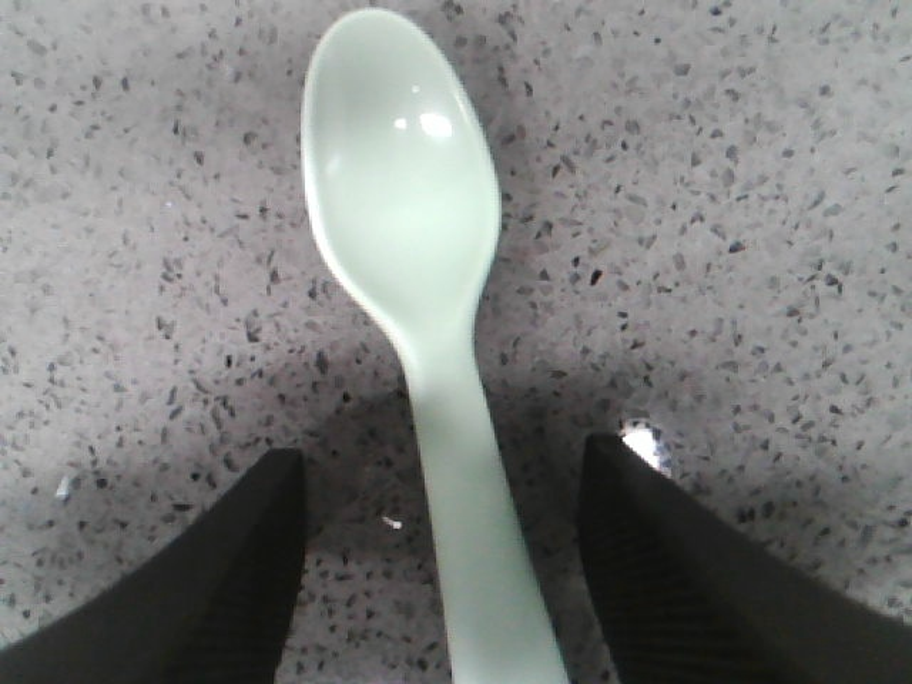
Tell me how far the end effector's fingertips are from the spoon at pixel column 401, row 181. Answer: 2.1in in a straight line.
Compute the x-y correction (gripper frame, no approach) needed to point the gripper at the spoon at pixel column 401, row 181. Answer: Go 0.3in to the left and 2.0in up.
